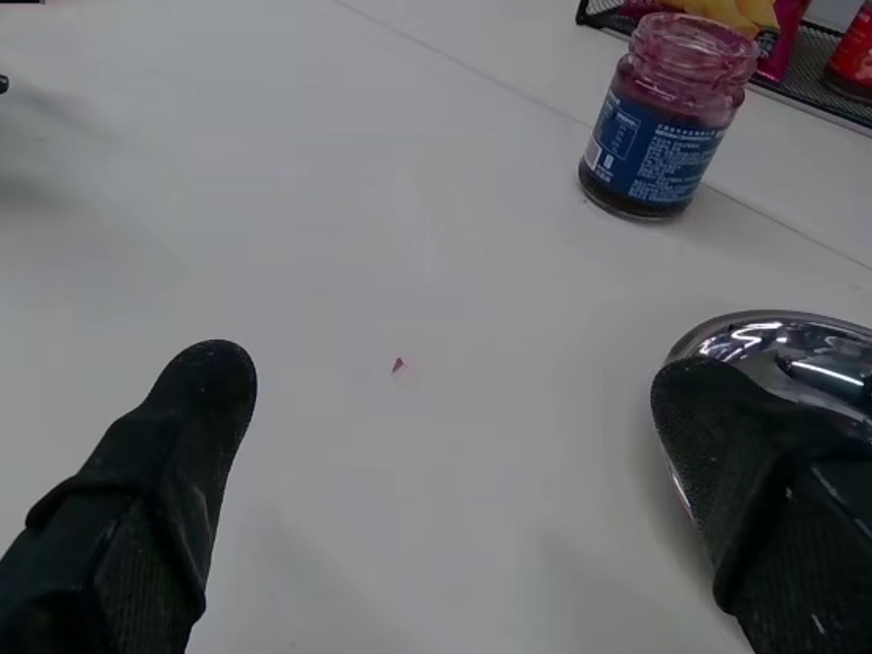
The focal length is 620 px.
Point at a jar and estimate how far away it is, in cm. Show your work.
Location: (676, 90)
Endpoints: (610, 90), (718, 144)
Apparent size = √((718 - 610)² + (144 - 90)²) = 121 px
Physical size ≈ 5.4 cm
Depth = focal length · physical size / apparent size = 620 · 5.4 / 121 = 27.7 cm
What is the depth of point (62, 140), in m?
0.289
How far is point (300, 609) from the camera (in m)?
0.154
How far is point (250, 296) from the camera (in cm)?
22.7
